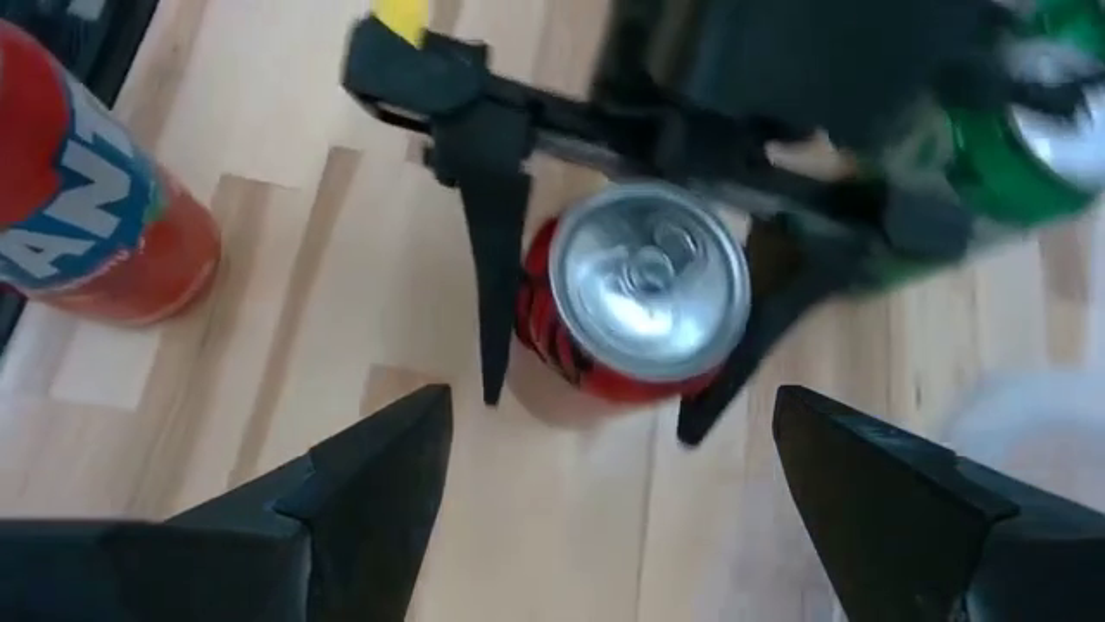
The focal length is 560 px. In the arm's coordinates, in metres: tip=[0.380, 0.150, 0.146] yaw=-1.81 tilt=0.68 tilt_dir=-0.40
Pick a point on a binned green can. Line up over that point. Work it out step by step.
Binned green can: at (1019, 161)
Going straight down, the gripper lands at: (538, 457)
Gap right in the image ≈ 0.146 m
Gap up in the image ≈ 0.089 m
Image right, in the arm's axes = (cos(yaw), sin(yaw)) = (cos(-1.81), sin(-1.81)) = (-0.237, -0.972)
Image up, in the arm's axes = (-sin(yaw), cos(yaw)) = (0.972, -0.237)
Move = gap right × image right + gap up × image up = 0.146 × (-0.237, -0.972) + 0.089 × (0.972, -0.237) = (0.052, -0.163) m
Target = tip + move = (0.380, 0.150) + (0.052, -0.163) = (0.432, -0.013) m
Length of the move = √(0.052² + (-0.163)²) = 0.171 m
Already lined up (within 0.02 m)? 0.171 ≥ 0.02, so no
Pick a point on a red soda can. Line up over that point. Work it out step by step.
Red soda can: at (109, 239)
Going straight down, the gripper lands at: (538, 457)
Gap right in the image ≈ -0.144 m
Gap up in the image ≈ 0.059 m
Image right, in the arm's axes = (cos(yaw), sin(yaw)) = (cos(-1.81), sin(-1.81)) = (-0.237, -0.972)
Image up, in the arm's axes = (-sin(yaw), cos(yaw)) = (0.972, -0.237)
Move = gap right × image right + gap up × image up = -0.144 × (-0.237, -0.972) + 0.059 × (0.972, -0.237) = (0.091, 0.126) m
Target = tip + move = (0.380, 0.150) + (0.091, 0.126) = (0.471, 0.276) m
Length of the move = √(0.091² + 0.126²) = 0.155 m
Already lined up (within 0.02 m)? 0.155 ≥ 0.02, so no
